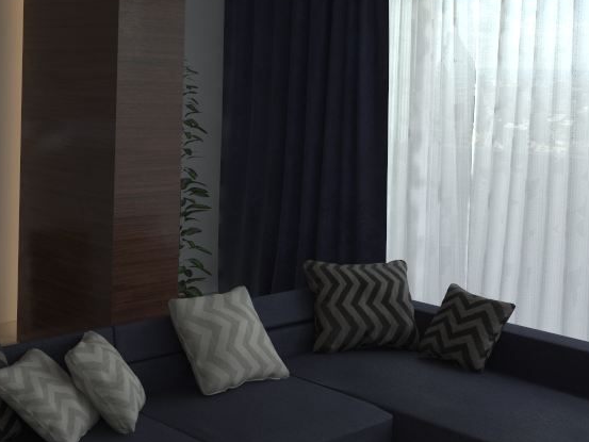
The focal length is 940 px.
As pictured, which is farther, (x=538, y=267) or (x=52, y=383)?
(x=538, y=267)

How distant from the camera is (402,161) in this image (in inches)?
233

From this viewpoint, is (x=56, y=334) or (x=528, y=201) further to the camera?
(x=56, y=334)

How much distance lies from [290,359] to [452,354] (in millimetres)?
804

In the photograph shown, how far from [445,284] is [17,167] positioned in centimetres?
279

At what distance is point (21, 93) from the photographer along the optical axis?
5.85m

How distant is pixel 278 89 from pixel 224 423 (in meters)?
3.14

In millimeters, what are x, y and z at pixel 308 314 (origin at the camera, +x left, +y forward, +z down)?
(-73, 4976, 483)

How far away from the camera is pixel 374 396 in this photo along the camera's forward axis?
4.28 meters

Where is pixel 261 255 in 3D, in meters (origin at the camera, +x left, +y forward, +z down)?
(0.23, 6.77, 0.24)

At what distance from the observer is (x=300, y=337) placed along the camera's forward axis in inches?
194

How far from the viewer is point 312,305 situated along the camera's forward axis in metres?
5.03

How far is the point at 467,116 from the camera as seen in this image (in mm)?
5524

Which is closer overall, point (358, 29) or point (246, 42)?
point (358, 29)

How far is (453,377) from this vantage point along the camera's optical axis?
4494 millimetres

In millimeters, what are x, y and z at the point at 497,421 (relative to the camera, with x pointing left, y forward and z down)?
(-845, 3993, 825)

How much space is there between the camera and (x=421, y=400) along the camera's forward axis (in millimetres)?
4201

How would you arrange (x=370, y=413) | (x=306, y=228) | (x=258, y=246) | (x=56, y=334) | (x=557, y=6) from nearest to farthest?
(x=370, y=413) < (x=557, y=6) < (x=56, y=334) < (x=306, y=228) < (x=258, y=246)

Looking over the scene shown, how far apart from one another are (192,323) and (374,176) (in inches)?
83.5

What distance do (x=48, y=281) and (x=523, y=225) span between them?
2.82 m

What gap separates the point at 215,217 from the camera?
23.3ft

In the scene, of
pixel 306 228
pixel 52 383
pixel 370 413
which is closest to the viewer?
pixel 52 383

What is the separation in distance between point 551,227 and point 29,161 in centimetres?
314
